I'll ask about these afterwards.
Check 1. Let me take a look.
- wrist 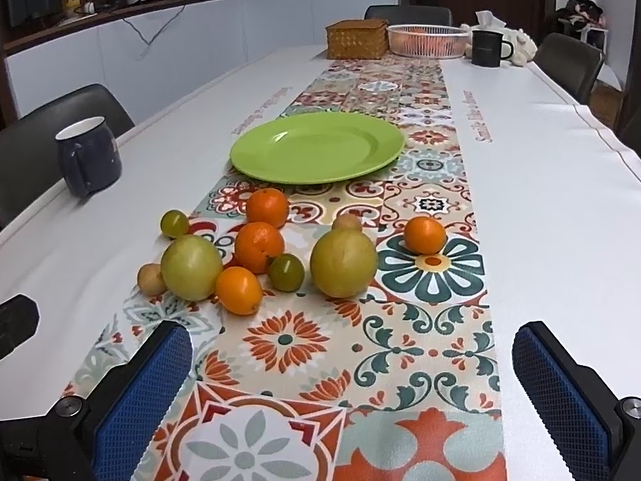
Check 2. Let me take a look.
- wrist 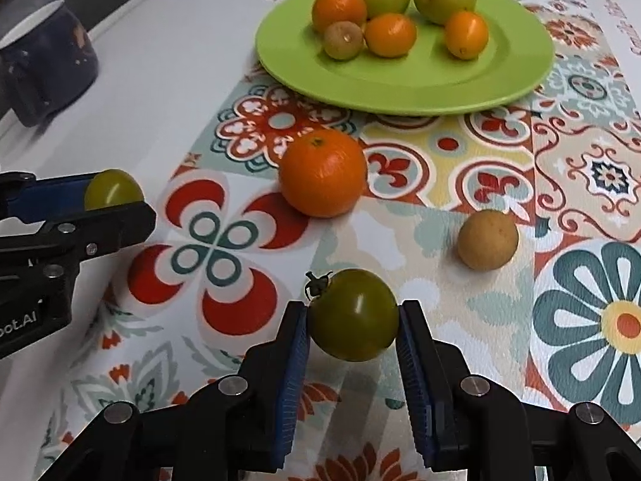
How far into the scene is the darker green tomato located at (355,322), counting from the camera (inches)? 4.2
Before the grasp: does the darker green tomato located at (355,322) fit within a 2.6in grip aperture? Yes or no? yes
